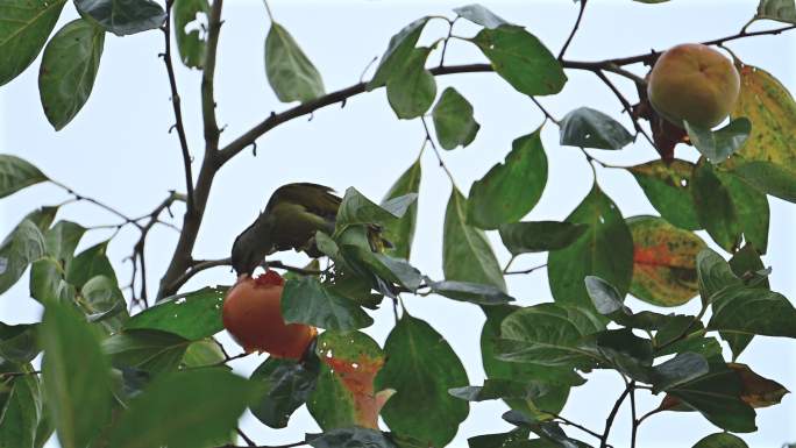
Q: distance from camera to the green bird at (x=291, y=226)? Tell me briefly.
A: The green bird at (x=291, y=226) sits about 1.17m away.
Q: need width of the leaf with brown spots at (x=663, y=262)
Tell me briefly.
A: Looks like 0.07m.
Q: I need the width of the green bird at (x=291, y=226). Tell me briefly.
A: It measures about 0.05m.
